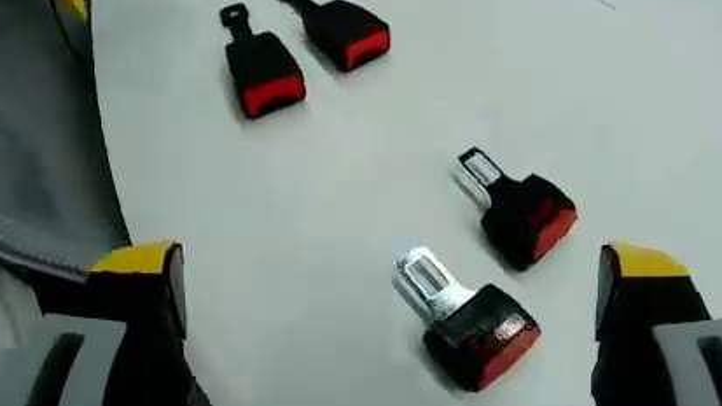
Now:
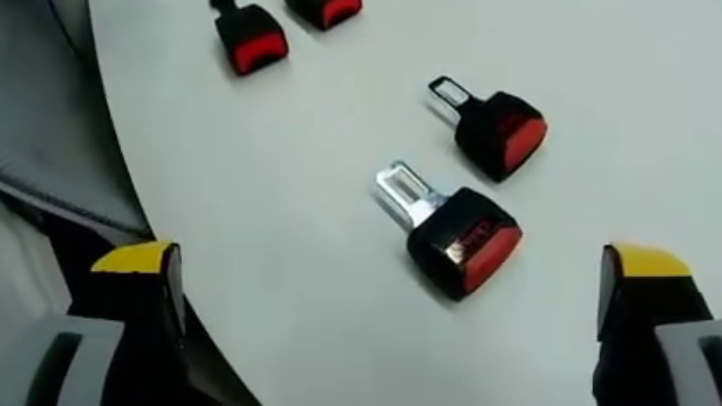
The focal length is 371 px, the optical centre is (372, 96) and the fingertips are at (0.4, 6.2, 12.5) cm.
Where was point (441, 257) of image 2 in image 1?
[457, 350]
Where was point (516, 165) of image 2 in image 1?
[541, 255]
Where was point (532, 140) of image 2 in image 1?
[560, 231]
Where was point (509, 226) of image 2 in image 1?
[529, 322]
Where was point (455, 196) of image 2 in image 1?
[479, 294]
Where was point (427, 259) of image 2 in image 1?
[443, 352]
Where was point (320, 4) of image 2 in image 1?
[344, 44]
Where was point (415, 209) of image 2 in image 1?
[436, 300]
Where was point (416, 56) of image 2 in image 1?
[442, 109]
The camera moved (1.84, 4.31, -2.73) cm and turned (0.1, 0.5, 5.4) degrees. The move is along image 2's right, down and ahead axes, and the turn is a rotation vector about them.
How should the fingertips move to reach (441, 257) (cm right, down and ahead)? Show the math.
Match in image 1: (457, 350)
Lens distortion: too large to triangulate
Estimated depth: about 17.8 cm
Right of the camera: about 3.6 cm
Down from the camera: about 8.4 cm
Offset = (right, down, depth) - fingertips = (3.6, 8.4, 17.8) - (0.4, 6.2, 12.5) = (3.2, 2.2, 5.3) cm
Between the fingers? no
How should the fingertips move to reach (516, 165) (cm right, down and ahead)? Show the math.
Match in image 1: (541, 255)
Lens distortion: too large to triangulate
Estimated depth: about 23.5 cm
Right of the camera: about 9.7 cm
Down from the camera: about 4.7 cm
Offset = (right, down, depth) - fingertips = (9.7, 4.7, 23.5) - (0.4, 6.2, 12.5) = (9.3, -1.5, 11.0) cm
Between the fingers? no
